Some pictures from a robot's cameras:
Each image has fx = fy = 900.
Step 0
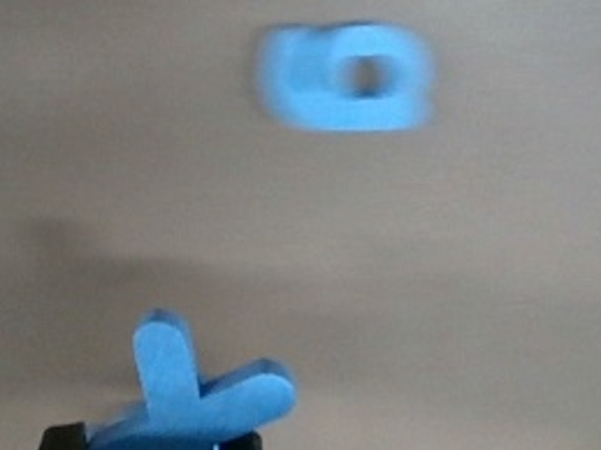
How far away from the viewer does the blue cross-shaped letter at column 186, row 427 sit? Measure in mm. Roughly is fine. About 152 mm from the camera.
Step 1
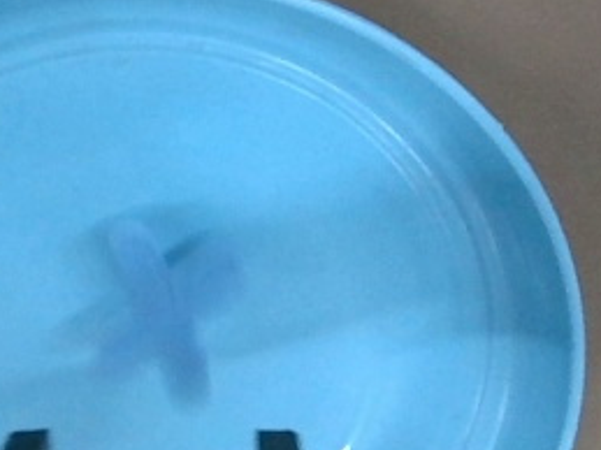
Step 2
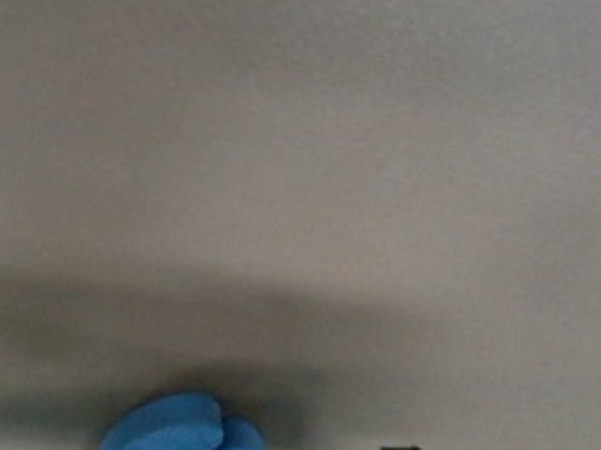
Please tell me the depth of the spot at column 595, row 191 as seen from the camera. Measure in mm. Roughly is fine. Its depth is about 158 mm.
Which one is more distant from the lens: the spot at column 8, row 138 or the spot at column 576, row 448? The spot at column 576, row 448.
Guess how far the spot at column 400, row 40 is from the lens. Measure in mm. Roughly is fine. Close to 138 mm.
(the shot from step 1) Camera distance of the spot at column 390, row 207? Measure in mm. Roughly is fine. 211 mm or so.
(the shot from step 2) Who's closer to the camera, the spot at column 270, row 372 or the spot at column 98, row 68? The spot at column 98, row 68 is nearer.
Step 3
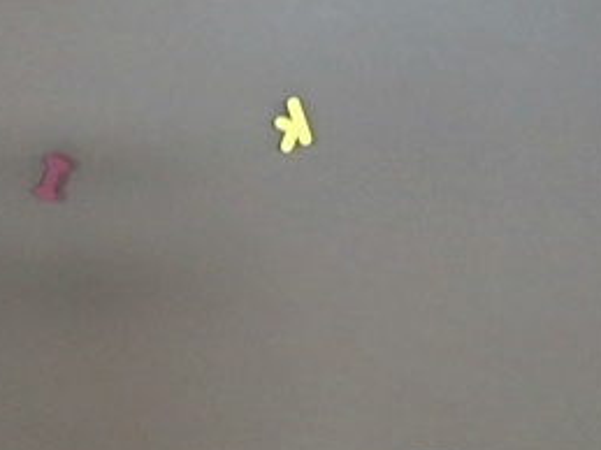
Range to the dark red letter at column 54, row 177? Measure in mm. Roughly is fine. 603 mm from the camera.
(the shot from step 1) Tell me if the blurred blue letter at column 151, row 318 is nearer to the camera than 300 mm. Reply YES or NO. YES
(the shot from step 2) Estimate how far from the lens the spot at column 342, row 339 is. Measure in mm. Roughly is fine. I'd estimate 168 mm.
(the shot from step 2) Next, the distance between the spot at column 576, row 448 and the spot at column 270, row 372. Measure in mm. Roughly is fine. About 67 mm.
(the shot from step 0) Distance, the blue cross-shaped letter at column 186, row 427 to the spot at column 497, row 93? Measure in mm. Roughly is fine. That's roughly 103 mm.
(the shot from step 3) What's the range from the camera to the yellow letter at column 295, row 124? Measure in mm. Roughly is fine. 611 mm.
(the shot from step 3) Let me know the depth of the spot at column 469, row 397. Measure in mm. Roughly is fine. About 668 mm from the camera.
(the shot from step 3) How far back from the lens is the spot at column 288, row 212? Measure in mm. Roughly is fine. It's 628 mm away.
